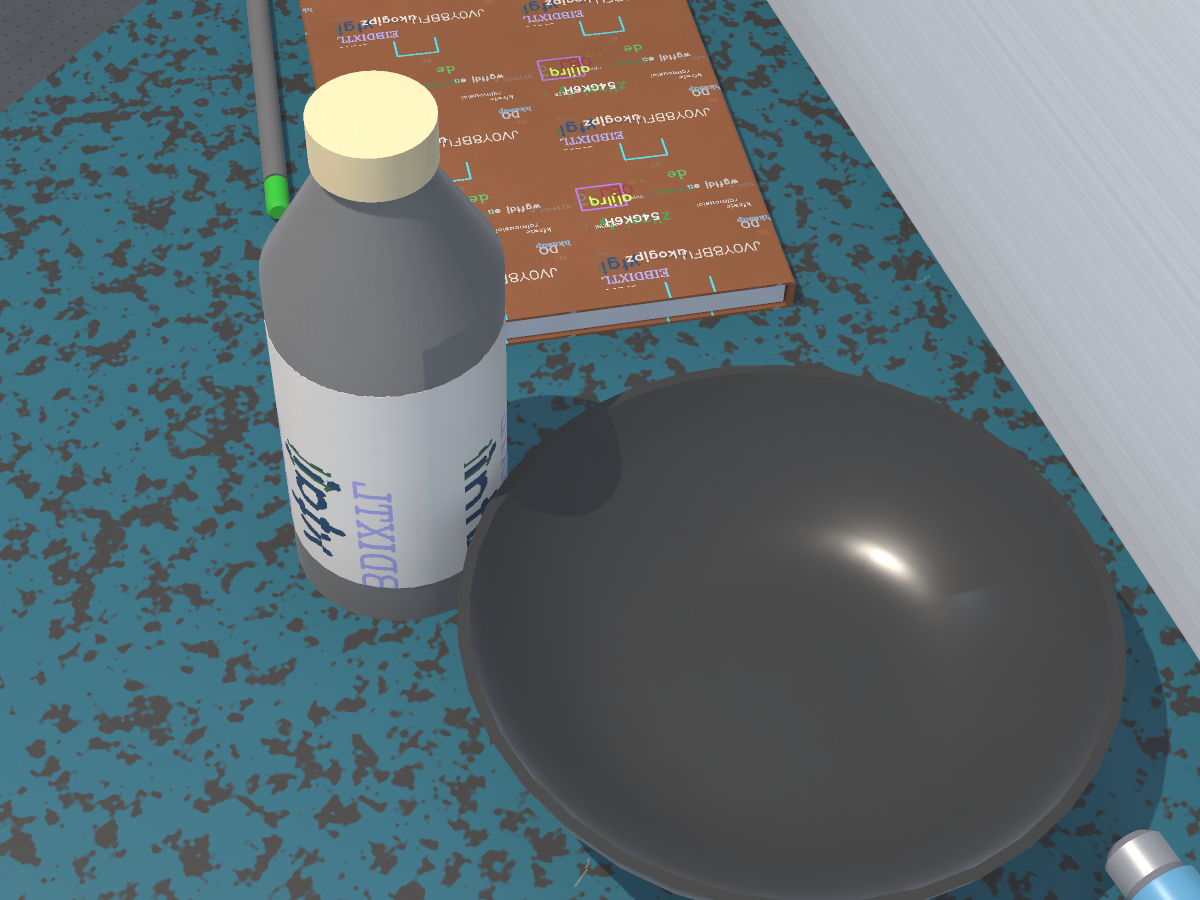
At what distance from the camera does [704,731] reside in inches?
20.77

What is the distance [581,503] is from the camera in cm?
55.0

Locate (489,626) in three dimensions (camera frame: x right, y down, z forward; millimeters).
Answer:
(-28, 45, 514)

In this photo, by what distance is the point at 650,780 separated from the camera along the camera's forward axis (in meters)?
0.52

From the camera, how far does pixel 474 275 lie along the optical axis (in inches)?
18.79

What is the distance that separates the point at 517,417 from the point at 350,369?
13.0cm

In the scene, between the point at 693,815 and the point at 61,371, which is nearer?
the point at 693,815

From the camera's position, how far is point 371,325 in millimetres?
468

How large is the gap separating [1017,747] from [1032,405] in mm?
134

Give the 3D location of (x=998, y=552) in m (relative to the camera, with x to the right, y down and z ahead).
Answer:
(0.107, 0.027, 0.544)

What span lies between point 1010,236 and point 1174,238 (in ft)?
0.29

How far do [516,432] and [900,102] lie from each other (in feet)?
0.55

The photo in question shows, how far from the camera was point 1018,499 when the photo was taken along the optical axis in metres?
0.54

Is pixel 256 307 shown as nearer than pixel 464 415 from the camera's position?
No

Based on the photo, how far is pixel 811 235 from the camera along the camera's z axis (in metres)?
0.66

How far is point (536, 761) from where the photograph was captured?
496 millimetres

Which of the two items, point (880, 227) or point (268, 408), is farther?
point (880, 227)
